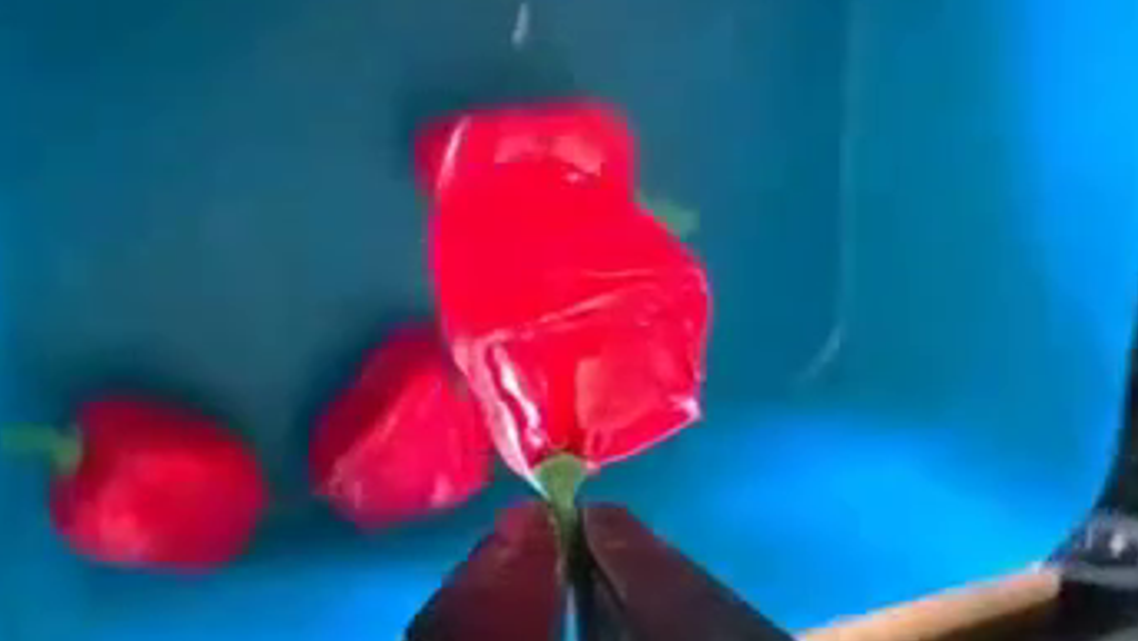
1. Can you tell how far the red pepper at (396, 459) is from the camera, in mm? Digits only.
192
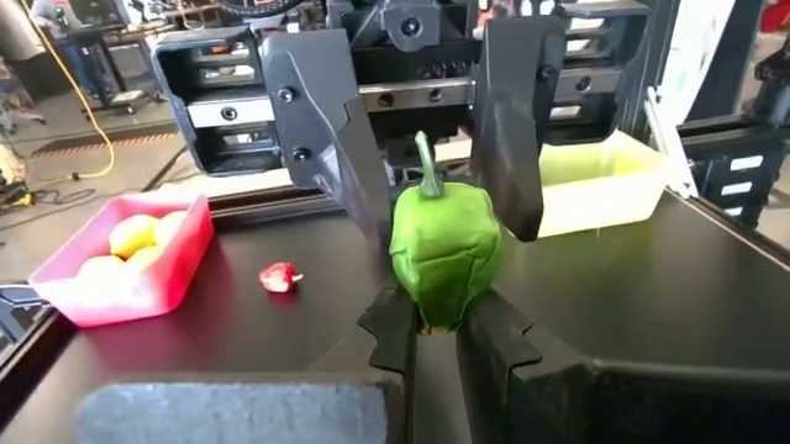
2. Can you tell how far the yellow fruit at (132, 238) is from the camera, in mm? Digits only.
475
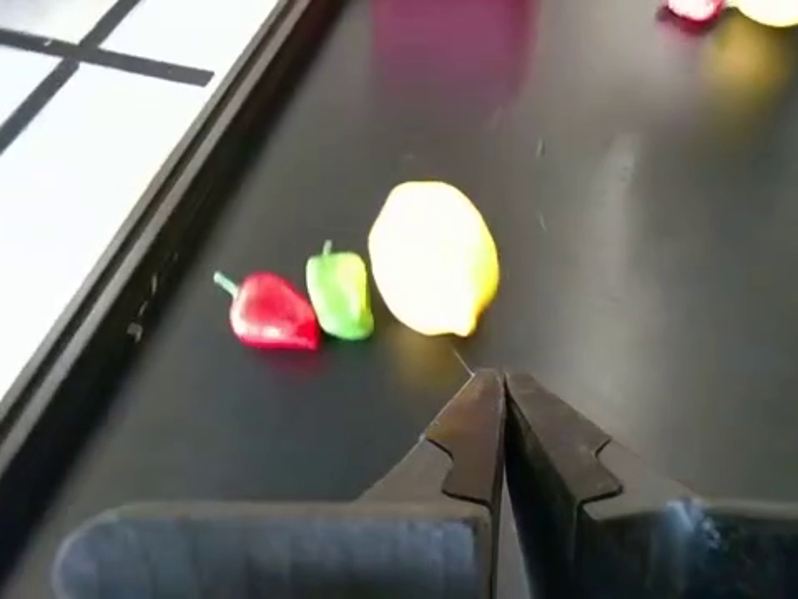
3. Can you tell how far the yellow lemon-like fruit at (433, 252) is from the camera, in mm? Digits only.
205
